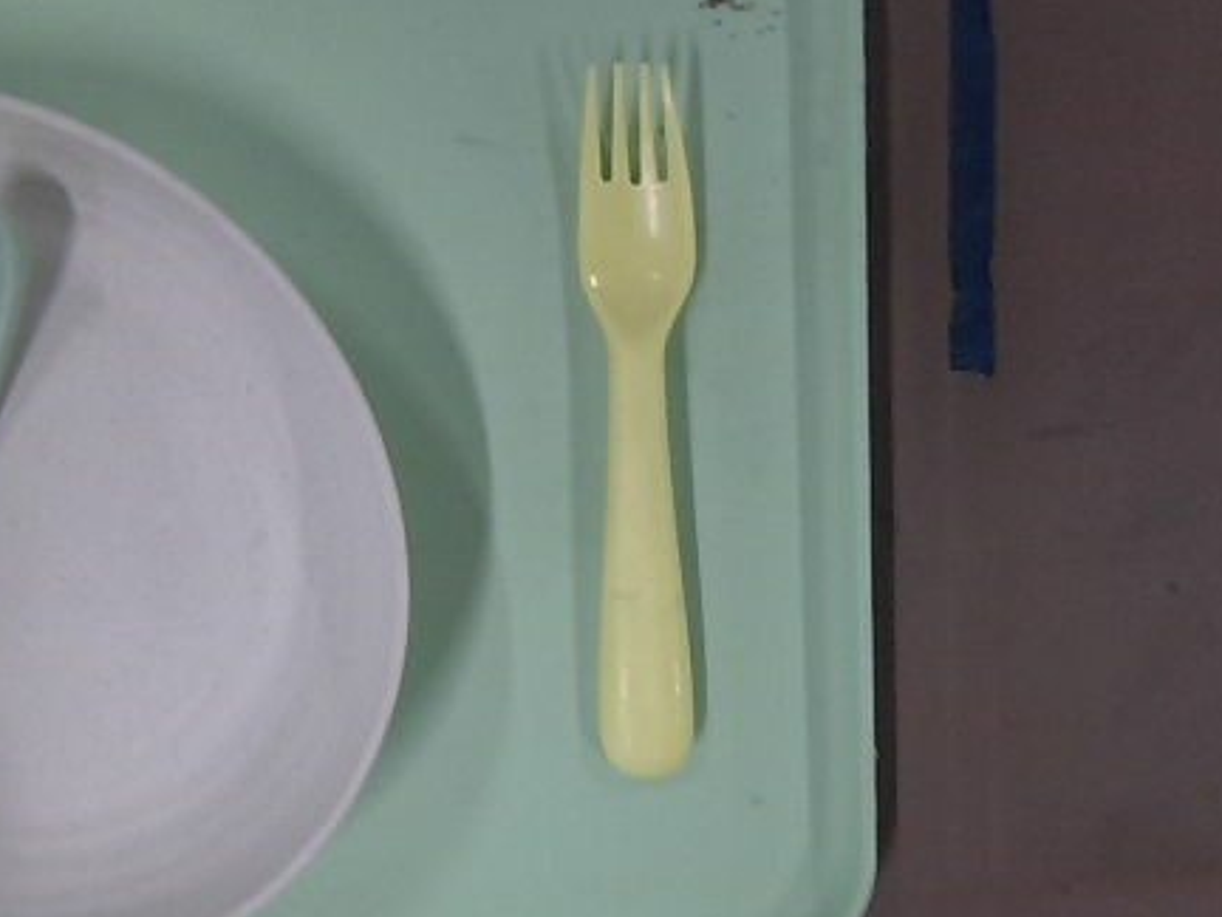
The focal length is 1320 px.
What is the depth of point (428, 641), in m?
0.311
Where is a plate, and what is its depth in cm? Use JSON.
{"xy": [173, 629], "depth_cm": 30.7}
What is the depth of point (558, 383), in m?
0.299
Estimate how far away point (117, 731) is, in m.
0.312
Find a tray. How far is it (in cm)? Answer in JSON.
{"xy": [349, 38], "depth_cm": 28.2}
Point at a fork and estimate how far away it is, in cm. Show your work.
Location: (637, 241)
Endpoints: (636, 66), (636, 774)
Span in the image = 774 - 66 = 708 px
Real span ≈ 16.1 cm
Depth = focal length × real span / span in the image = 1320 × 16.1 / 708 = 30.0 cm
